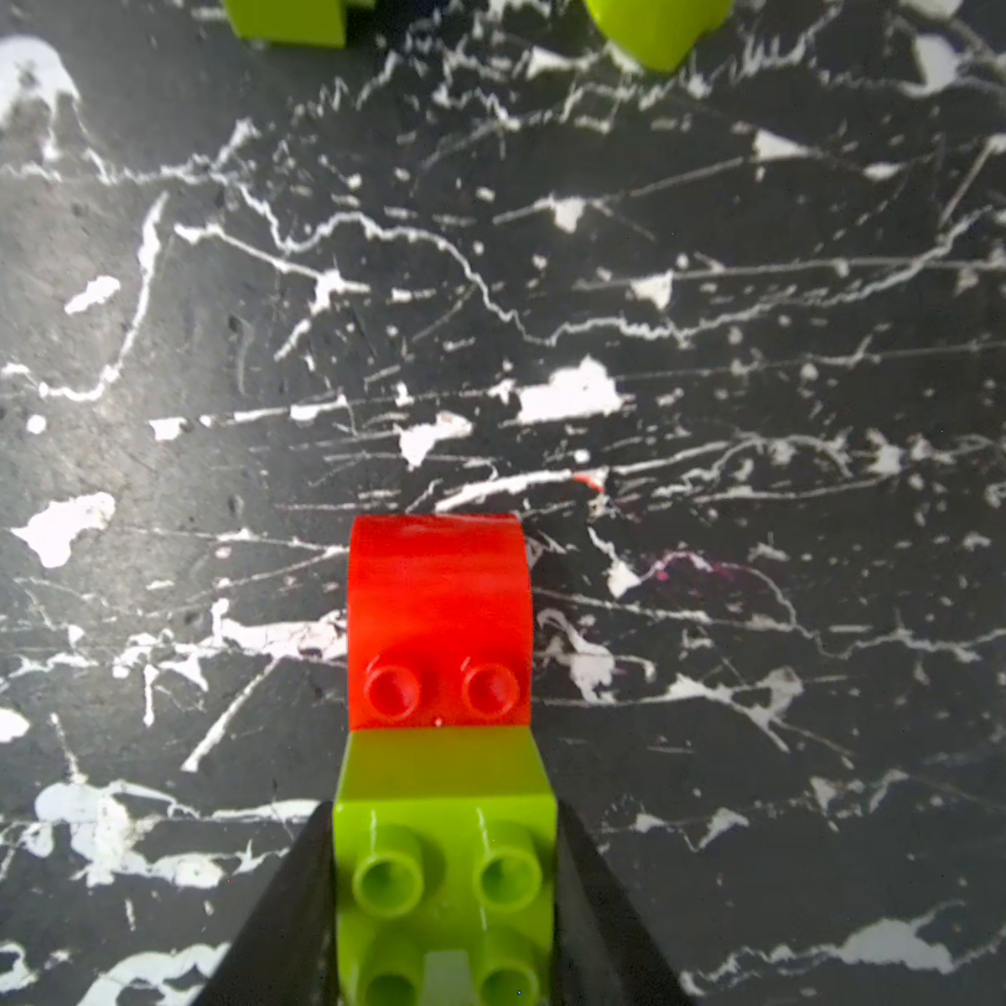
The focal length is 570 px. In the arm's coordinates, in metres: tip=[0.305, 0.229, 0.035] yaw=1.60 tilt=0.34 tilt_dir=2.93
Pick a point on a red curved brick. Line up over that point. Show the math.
Red curved brick: pixel (438, 610)
Going straight down, the gripper lands at: (448, 832)
Offset right in the image ≈ -0.001 m
Offset up in the image ≈ 0.035 m
Image right, in the arm's axes = (cos(yaw), sin(yaw)) = (cos(1.60), sin(1.60)) = (-0.029, 1.000)
Image up, in the arm's axes = (-sin(yaw), cos(yaw)) = (-1.000, -0.029)
Move = offset right × image right + offset up × image up = -0.001 × (-0.029, 1.000) + 0.035 × (-1.000, -0.029) = (-0.035, -0.002) m
Target = tip + move = (0.305, 0.229) + (-0.035, -0.002) = (0.270, 0.227) m
Length of the move = √((-0.035)² + (-0.002)²) = 0.035 m
Lined up already (within 0.02 m)? 0.035 ≥ 0.02, so no
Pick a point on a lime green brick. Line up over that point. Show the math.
Lime green brick: pixel (443, 870)
Going straight down, the gripper lands at: (448, 832)
Offset right in the image ≈ -0.002 m
Offset up in the image ≈ 0.006 m, after correcting for the viewing angle (in raw pixels, the point is below the landing spot)
Image right, in the arm's axes = (cos(yaw), sin(yaw)) = (cos(1.60), sin(1.60)) = (-0.029, 1.000)
Image up, in the arm's axes = (-sin(yaw), cos(yaw)) = (-1.000, -0.029)
Move = offset right × image right + offset up × image up = -0.002 × (-0.029, 1.000) + 0.006 × (-1.000, -0.029) = (-0.006, -0.002) m
Target = tip + move = (0.305, 0.229) + (-0.006, -0.002) = (0.299, 0.227) m
Length of the move = √((-0.006)² + (-0.002)²) = 0.006 m
Lined up already (within 0.02 m)? 0.006 < 0.02, so yes
